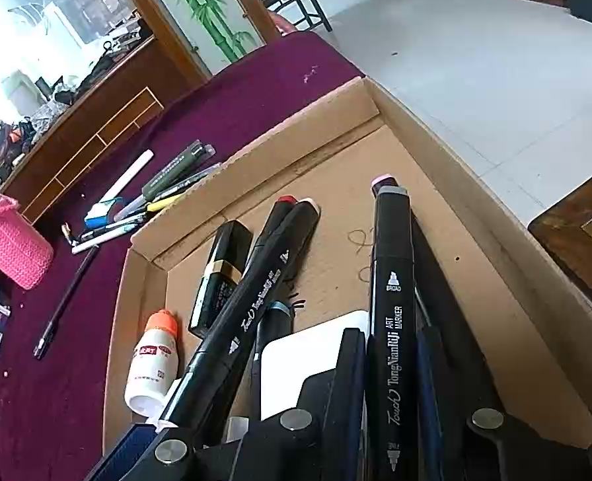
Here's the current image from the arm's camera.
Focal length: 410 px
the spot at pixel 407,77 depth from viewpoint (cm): 181.5
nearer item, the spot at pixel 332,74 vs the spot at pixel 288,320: spot at pixel 288,320
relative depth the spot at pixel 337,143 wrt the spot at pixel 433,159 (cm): 8.1
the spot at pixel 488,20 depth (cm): 182.4
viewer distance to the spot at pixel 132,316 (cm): 24.9
